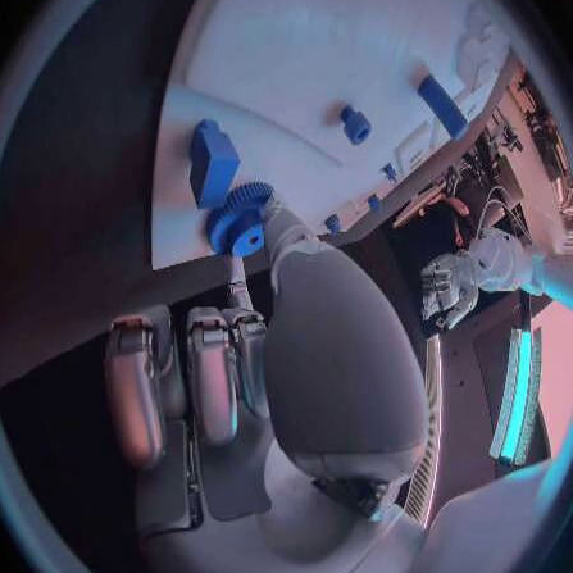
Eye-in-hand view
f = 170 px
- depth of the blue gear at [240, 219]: 112 mm
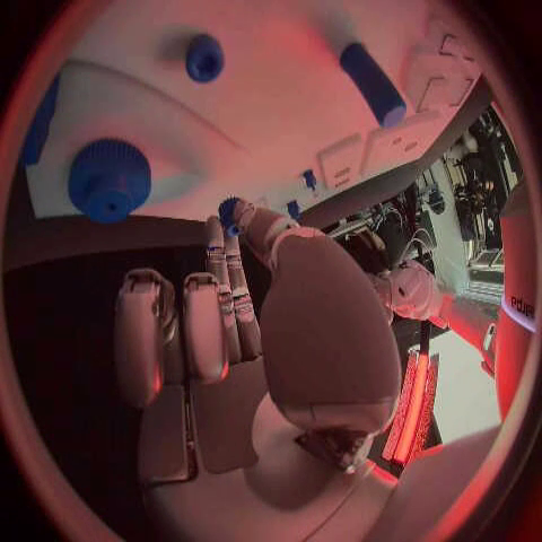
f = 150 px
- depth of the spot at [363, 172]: 203 mm
